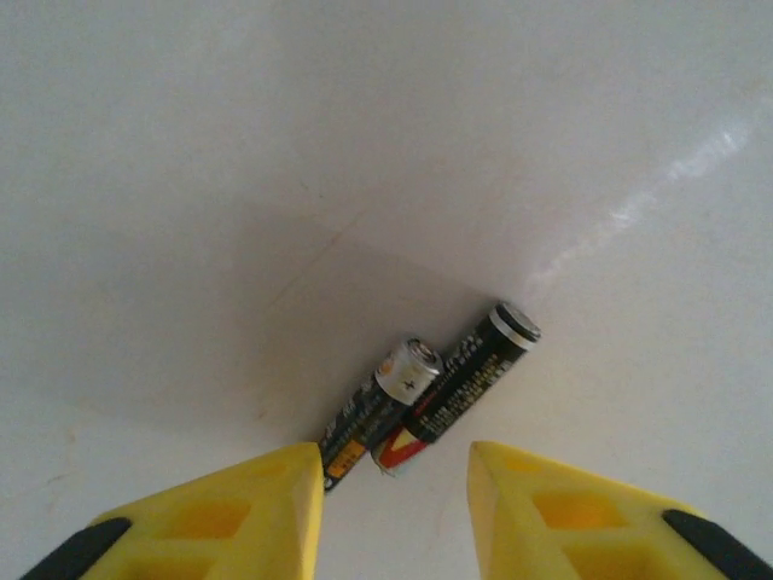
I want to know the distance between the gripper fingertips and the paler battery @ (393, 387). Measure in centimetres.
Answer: 1.7 cm
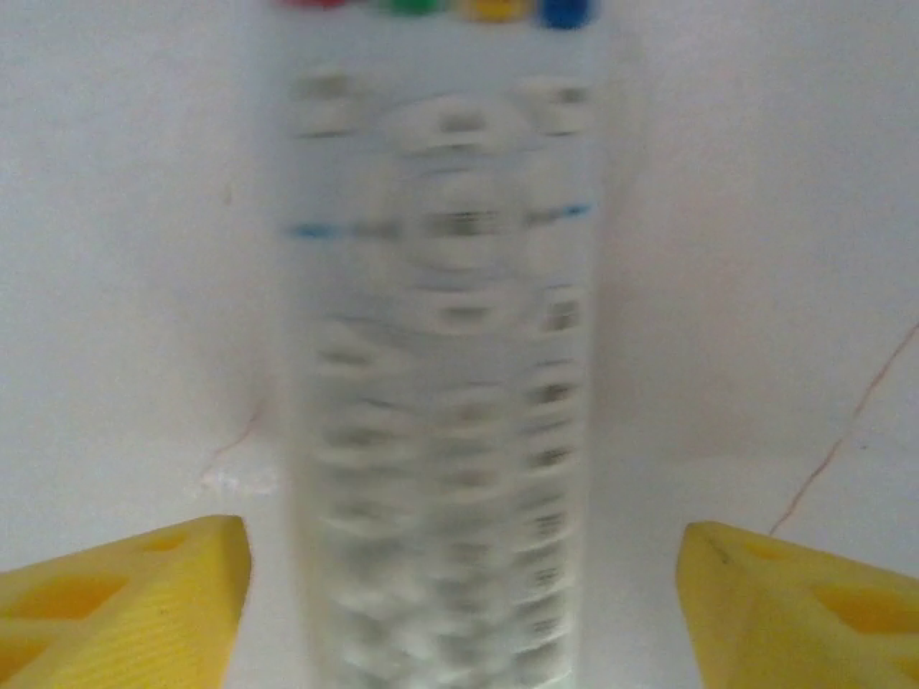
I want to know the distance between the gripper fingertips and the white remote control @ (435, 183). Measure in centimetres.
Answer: 5.8 cm
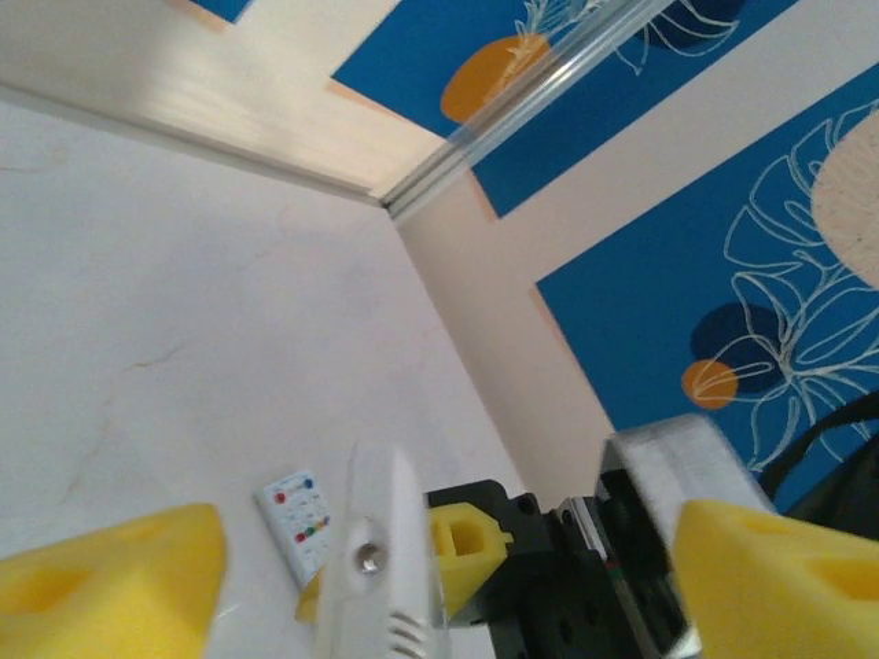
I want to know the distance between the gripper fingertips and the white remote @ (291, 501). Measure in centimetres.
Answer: 34.6 cm
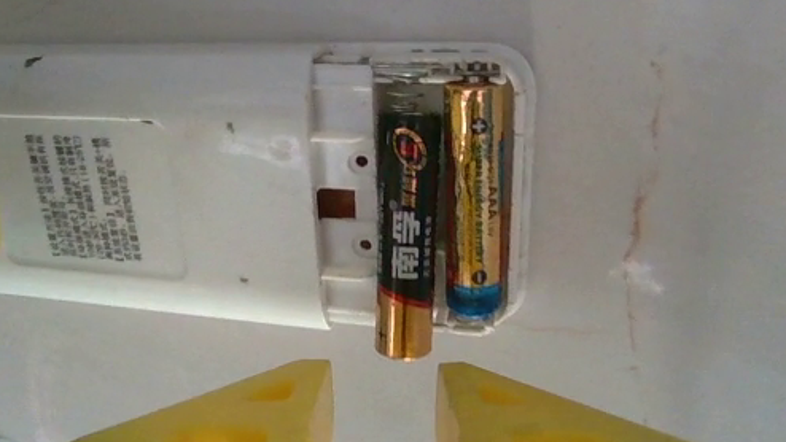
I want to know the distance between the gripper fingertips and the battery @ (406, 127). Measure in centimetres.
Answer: 4.1 cm
